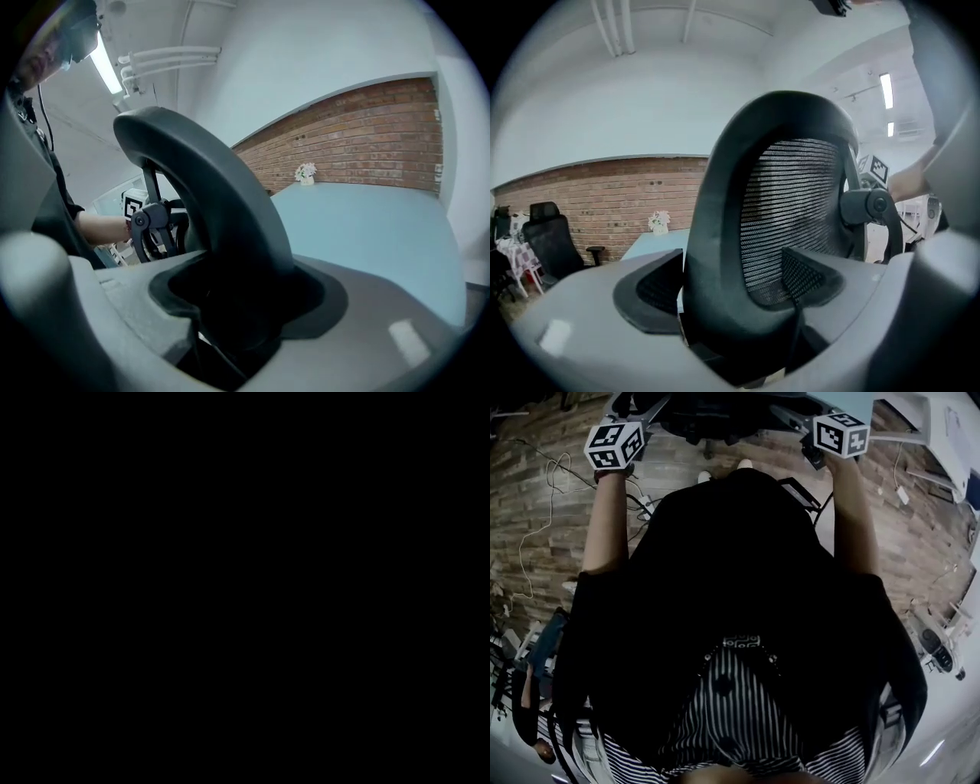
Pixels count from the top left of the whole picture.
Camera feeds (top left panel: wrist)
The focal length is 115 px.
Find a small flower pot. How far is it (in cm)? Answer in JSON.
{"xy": [306, 174], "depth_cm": 95.3}
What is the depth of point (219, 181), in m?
0.076
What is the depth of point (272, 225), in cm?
7.9
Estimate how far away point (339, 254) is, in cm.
32.5
